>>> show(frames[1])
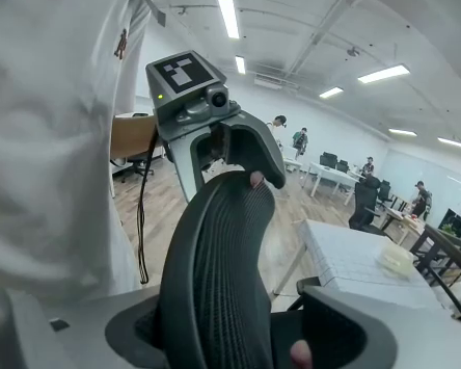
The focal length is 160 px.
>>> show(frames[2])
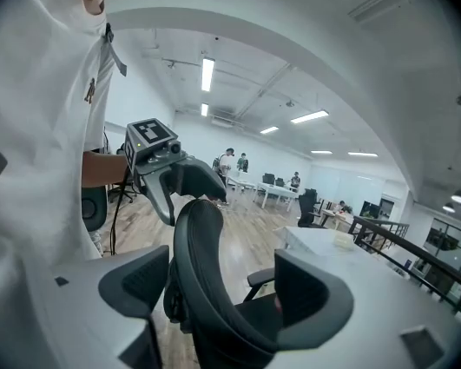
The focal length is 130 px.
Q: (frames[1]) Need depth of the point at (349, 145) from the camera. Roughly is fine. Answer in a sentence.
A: The point at (349, 145) sits 5.2 meters from the camera.
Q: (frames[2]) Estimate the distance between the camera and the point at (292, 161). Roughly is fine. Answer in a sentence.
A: The camera sees the point at (292, 161) at a depth of 6.7 meters.
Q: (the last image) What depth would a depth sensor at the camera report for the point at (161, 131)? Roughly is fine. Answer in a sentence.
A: The range from the camera to the point at (161, 131) is 0.2 meters.
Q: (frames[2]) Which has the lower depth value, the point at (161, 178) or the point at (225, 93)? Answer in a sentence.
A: Checking the point at (161, 178) against the point at (225, 93), the one with less depth is the point at (161, 178).
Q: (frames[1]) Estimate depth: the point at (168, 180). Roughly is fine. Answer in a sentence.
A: The point at (168, 180) appears at a camera distance of 3.1 meters.
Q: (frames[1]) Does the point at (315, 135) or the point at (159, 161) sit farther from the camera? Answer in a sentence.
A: Comparing the point at (315, 135) with the point at (159, 161), the object at greater depth is the point at (315, 135).
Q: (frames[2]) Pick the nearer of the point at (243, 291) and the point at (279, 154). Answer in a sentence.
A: Checking the point at (243, 291) against the point at (279, 154), the one with less depth is the point at (243, 291).
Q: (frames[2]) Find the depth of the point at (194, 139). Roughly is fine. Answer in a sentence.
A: Along the camera's viewing axis, the point at (194, 139) is 5.8 meters out.
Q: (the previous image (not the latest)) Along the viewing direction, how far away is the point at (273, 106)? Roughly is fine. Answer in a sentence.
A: The camera sees the point at (273, 106) at a depth of 5.4 meters.
